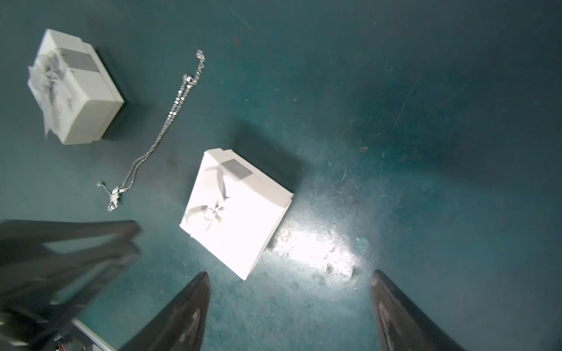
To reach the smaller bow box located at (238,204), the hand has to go left.
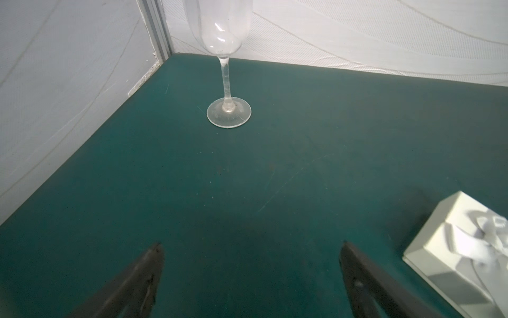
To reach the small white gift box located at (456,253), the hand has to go right.
